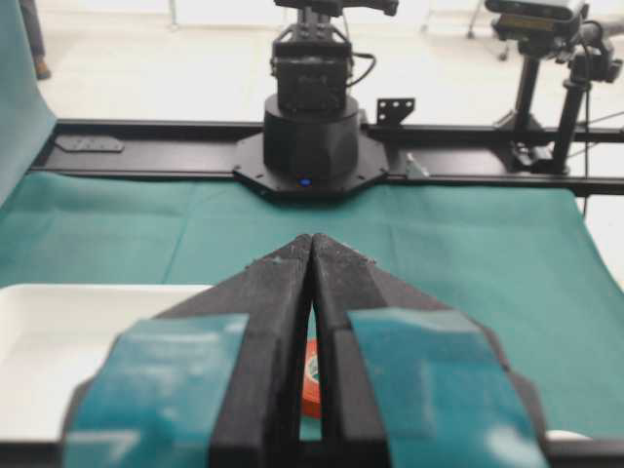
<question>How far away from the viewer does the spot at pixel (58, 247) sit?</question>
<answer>0.659m</answer>
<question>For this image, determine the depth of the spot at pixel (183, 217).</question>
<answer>0.712m</answer>
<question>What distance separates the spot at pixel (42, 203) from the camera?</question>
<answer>0.734m</answer>
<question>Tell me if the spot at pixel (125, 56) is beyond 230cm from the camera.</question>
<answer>Yes</answer>
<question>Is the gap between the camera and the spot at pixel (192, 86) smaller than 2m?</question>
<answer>No</answer>
